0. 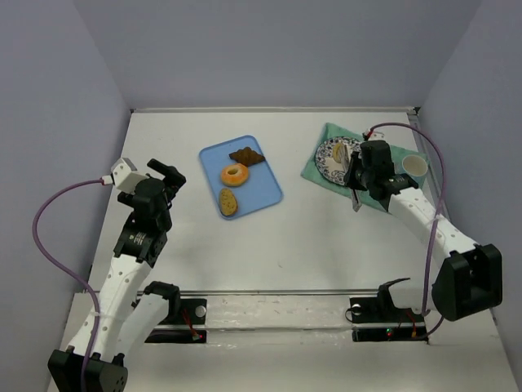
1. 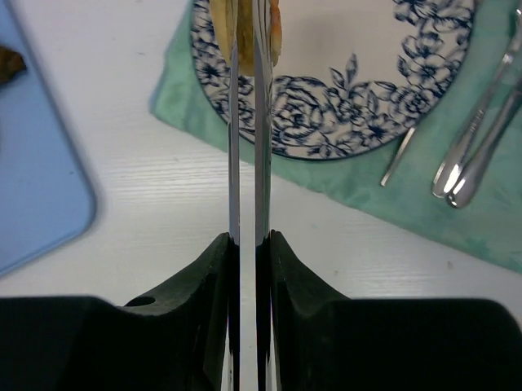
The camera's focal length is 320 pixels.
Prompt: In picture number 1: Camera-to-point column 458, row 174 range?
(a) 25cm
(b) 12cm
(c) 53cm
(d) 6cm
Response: a

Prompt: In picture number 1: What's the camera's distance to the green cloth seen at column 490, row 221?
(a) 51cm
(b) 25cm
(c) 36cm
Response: b

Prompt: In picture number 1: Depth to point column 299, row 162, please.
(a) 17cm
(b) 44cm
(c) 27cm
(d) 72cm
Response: c

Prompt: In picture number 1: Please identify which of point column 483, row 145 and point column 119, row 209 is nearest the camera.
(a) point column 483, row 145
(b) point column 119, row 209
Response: a

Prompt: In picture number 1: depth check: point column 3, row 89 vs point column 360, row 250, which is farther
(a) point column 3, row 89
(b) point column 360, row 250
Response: a

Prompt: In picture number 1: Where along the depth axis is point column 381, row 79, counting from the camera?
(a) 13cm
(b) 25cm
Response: b

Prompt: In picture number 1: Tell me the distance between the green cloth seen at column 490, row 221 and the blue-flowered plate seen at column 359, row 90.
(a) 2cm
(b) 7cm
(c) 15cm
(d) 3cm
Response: c

